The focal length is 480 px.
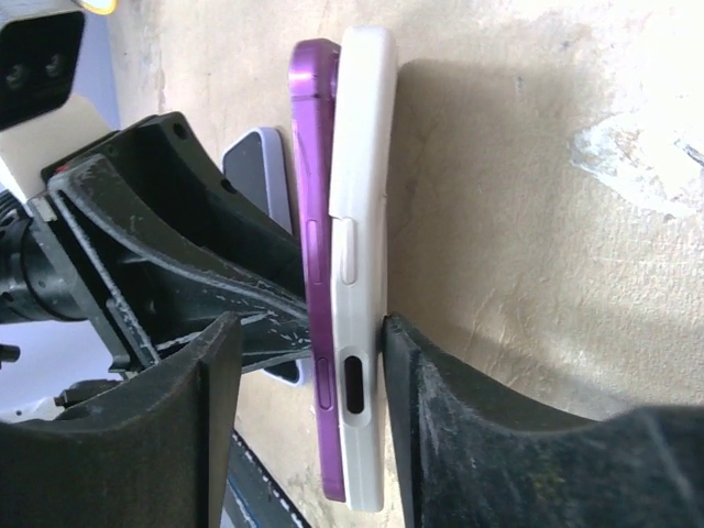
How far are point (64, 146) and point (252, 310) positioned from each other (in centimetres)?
9.9

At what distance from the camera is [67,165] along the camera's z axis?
163mm

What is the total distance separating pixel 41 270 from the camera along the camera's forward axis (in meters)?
0.20

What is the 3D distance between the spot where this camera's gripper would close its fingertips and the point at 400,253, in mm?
62

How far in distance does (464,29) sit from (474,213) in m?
0.06

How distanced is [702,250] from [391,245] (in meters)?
0.11

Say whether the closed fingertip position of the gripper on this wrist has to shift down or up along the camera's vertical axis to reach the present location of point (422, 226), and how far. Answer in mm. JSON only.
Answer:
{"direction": "up", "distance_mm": 32}

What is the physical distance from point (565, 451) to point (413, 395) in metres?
0.05

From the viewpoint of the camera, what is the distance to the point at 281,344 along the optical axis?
0.624 ft

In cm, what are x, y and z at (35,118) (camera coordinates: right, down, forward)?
(-11.9, -5.5, 17.1)

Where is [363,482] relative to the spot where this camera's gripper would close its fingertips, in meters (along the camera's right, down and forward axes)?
(0.016, 0.052, 0.003)

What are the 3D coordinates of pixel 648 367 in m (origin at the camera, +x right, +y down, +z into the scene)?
(0.073, 0.026, 0.123)

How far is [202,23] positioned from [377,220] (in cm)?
29.3

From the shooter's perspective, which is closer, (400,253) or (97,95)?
(400,253)

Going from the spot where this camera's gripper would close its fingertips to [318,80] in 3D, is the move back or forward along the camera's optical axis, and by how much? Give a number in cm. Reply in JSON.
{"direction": "back", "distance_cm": 2.3}

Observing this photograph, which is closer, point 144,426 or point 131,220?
point 144,426

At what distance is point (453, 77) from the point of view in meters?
0.16

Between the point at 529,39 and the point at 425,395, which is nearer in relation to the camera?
the point at 425,395

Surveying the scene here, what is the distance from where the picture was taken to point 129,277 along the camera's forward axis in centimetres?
17.7

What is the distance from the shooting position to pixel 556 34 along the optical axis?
12.9 cm

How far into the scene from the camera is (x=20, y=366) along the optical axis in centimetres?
72.2

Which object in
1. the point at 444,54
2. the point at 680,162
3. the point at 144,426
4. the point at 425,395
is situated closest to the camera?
the point at 144,426

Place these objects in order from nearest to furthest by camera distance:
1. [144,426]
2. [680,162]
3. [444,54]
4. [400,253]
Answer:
[144,426] < [680,162] < [444,54] < [400,253]

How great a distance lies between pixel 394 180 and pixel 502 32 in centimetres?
6.6

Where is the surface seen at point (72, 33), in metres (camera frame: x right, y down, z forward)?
(-0.101, -0.083, 0.165)

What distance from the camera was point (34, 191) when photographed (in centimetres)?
16.7

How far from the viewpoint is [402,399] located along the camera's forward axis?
112mm
